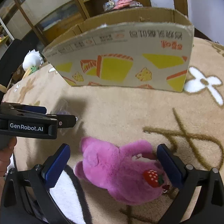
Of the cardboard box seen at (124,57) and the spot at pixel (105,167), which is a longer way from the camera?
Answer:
The cardboard box seen at (124,57).
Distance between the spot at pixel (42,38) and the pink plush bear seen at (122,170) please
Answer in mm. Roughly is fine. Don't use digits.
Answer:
One thousand six hundred sixty-six millimetres.
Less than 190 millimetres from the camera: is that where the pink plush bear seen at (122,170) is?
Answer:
Yes.
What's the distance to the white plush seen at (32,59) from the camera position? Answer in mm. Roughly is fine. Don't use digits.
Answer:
Seven hundred fourteen millimetres.
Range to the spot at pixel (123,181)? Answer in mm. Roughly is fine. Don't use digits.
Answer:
Seventy-five millimetres.
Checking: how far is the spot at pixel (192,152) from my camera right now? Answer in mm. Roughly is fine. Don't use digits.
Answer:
Ninety-seven millimetres.
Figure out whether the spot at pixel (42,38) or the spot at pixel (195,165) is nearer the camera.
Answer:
The spot at pixel (195,165).
